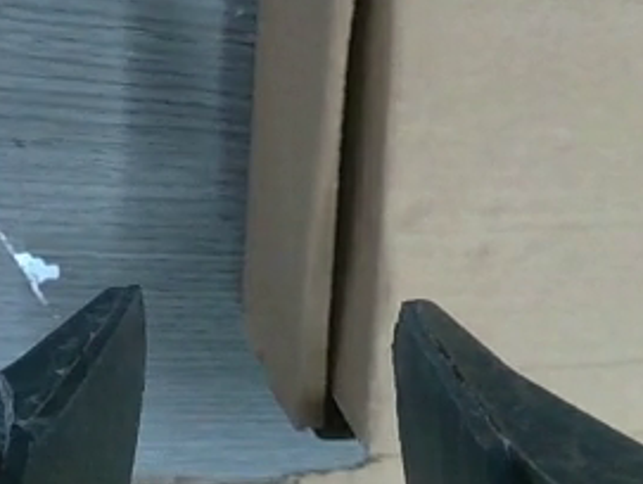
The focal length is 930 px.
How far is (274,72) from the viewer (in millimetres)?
189

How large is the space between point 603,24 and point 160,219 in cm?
11.4

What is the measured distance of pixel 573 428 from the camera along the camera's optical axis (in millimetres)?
94

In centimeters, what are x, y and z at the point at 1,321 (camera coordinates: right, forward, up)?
(-7.8, 22.4, -1.9)

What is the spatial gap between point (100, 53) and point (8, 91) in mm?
23

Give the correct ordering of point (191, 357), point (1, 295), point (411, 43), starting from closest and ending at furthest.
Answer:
point (411, 43) < point (1, 295) < point (191, 357)

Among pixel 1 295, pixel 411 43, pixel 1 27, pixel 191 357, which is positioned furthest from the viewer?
pixel 191 357

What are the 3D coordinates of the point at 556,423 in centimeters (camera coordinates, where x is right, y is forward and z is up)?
(2.3, 9.5, -1.8)

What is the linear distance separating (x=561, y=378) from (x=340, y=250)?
0.049 metres

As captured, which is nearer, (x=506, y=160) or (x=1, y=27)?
(x=506, y=160)

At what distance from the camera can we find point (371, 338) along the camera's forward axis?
16.9cm

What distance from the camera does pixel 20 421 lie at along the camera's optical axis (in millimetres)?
91

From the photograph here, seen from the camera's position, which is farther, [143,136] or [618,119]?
[143,136]

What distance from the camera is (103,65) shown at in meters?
0.211

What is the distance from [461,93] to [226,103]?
0.255ft

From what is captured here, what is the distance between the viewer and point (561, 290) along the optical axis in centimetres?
17.6

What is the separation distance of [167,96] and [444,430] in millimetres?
135

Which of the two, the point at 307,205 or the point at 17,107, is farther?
the point at 17,107

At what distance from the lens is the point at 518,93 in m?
0.165

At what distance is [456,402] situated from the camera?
10.1 cm

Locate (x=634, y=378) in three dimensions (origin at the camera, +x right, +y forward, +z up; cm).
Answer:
(6.1, 18.5, -2.6)

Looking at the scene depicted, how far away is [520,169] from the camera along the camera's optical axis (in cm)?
16.8

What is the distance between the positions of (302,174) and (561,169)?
47 millimetres
